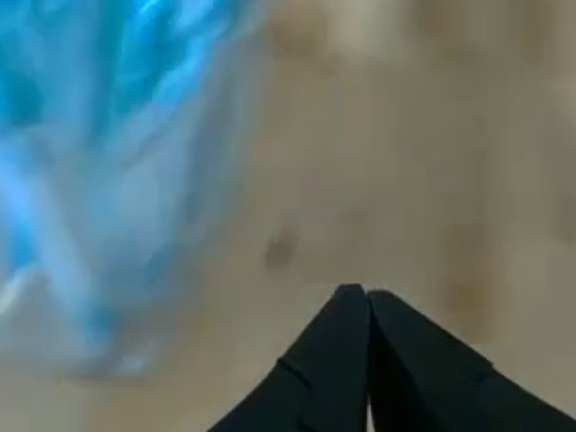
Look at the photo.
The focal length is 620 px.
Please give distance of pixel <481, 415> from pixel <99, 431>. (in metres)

about 0.136 m

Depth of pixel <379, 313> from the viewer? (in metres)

about 0.093 m

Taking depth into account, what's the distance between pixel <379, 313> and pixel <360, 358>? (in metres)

about 0.017 m

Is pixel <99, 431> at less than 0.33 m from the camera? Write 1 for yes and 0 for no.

1

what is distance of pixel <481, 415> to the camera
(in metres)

about 0.062 m

